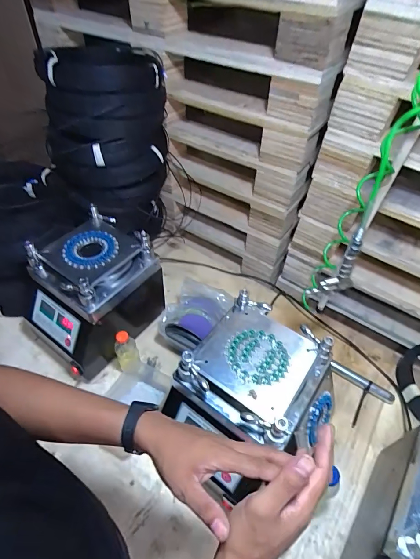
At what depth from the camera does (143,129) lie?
849mm

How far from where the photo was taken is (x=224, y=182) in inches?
42.83

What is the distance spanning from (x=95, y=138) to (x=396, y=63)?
0.672 m

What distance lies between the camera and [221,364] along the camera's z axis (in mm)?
559

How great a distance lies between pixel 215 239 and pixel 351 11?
782 mm

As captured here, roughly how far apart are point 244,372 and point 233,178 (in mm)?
731

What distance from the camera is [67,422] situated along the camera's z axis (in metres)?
0.405

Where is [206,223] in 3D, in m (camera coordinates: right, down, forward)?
(-0.016, -0.221, 1.273)

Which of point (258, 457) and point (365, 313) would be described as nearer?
point (258, 457)

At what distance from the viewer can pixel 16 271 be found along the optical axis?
81.5 centimetres

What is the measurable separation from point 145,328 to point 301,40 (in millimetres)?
794

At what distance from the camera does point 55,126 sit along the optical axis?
0.821 metres

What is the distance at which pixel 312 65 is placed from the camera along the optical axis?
2.375 ft

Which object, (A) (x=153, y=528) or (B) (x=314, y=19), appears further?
(B) (x=314, y=19)

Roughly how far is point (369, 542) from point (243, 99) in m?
1.081

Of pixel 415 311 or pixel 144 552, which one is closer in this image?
pixel 144 552

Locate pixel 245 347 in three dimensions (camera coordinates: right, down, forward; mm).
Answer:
(63, 122, 581)

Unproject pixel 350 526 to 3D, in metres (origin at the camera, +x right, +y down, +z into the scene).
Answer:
(0.275, 0.484, 0.634)

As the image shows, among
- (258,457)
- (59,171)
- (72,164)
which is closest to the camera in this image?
(258,457)

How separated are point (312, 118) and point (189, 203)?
563mm

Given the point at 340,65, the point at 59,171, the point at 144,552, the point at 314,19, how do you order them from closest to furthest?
the point at 144,552 < the point at 314,19 < the point at 340,65 < the point at 59,171

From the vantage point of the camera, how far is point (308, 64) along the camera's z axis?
2.399 ft

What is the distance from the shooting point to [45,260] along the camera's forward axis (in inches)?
27.82
